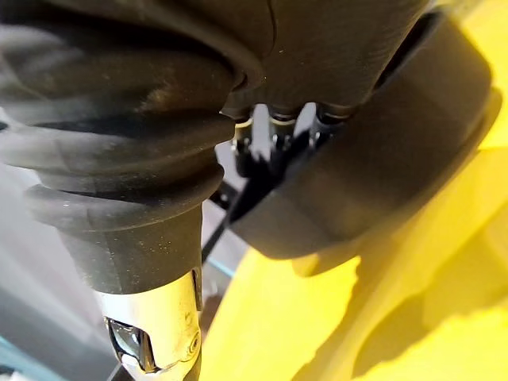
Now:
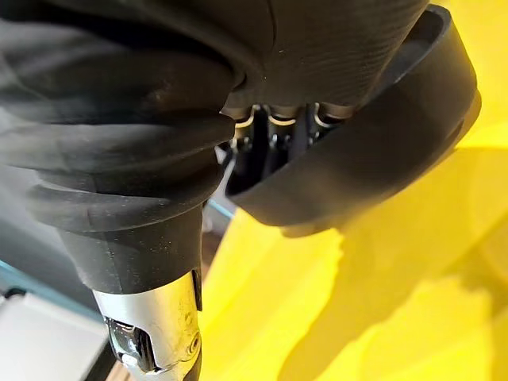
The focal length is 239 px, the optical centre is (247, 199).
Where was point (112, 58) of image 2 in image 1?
on the gripper
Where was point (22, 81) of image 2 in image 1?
on the gripper
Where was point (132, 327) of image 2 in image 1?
on the gripper
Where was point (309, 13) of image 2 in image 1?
on the gripper
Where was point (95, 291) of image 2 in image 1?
on the gripper
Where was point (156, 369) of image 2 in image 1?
on the gripper
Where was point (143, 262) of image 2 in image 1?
on the gripper
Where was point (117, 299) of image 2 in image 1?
on the gripper
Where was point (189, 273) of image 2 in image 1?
on the gripper
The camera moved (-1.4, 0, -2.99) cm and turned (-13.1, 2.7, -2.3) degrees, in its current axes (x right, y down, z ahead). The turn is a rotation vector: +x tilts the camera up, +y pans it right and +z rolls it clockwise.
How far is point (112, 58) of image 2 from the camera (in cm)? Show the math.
In image 1: it moves with the camera, so can't triangulate
Estimated depth: about 4.0 cm
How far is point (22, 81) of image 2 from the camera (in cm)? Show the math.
In image 1: it moves with the camera, so can't triangulate
Estimated depth: about 3.9 cm
